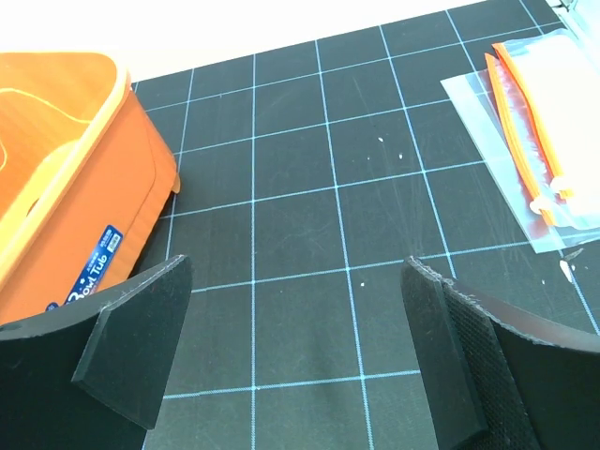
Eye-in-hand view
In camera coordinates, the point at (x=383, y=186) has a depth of 0.432 m.
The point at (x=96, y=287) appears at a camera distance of 0.362 m.
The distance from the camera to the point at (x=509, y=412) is 0.077 m.
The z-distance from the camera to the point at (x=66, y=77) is 0.438 m.
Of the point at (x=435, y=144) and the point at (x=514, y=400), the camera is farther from the point at (x=435, y=144).
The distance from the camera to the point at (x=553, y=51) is 0.478 m.
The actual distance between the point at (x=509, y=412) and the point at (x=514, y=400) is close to 0.004 m.
